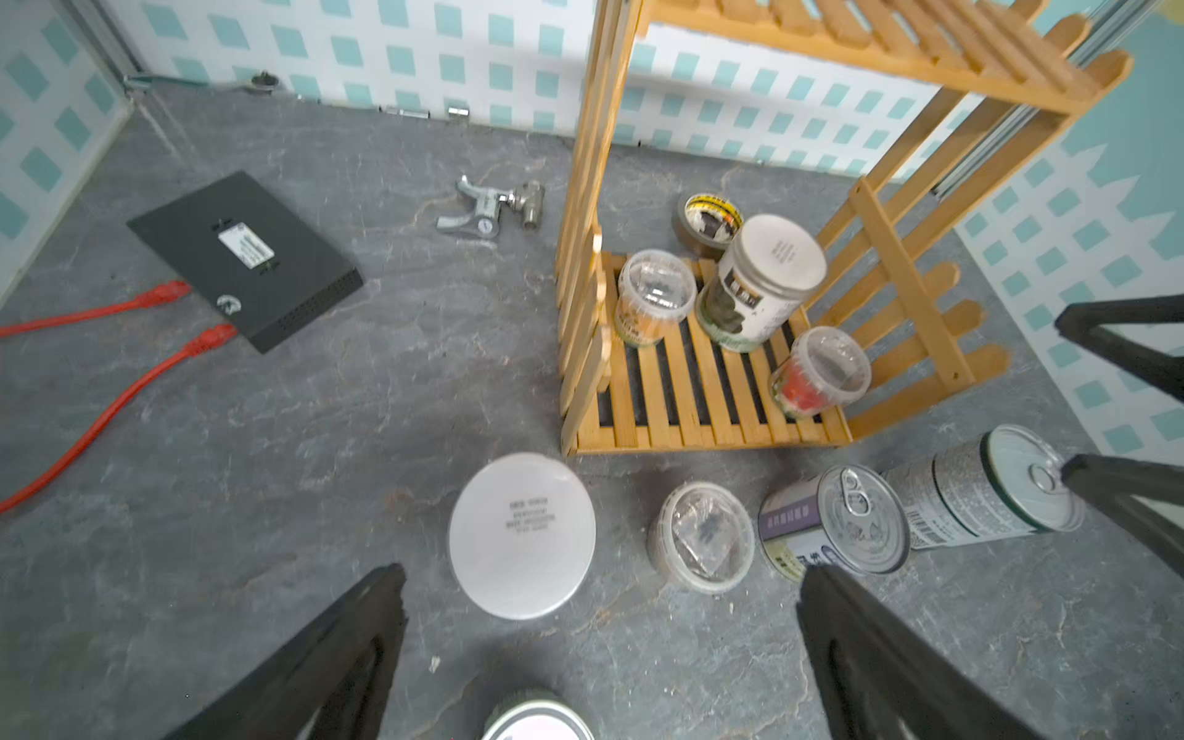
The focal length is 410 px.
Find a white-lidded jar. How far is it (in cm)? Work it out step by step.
Location: (523, 534)
Edges: (448, 536), (596, 536)
Apparent span = 596 - 448 = 148 px
True span ≈ 8.2 cm
Distance from the camera = focal length × true span / apparent span = 410 × 8.2 / 148 = 22.7 cm
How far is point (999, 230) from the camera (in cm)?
68.7
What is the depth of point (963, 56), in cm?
22.5
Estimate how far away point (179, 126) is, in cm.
43.8
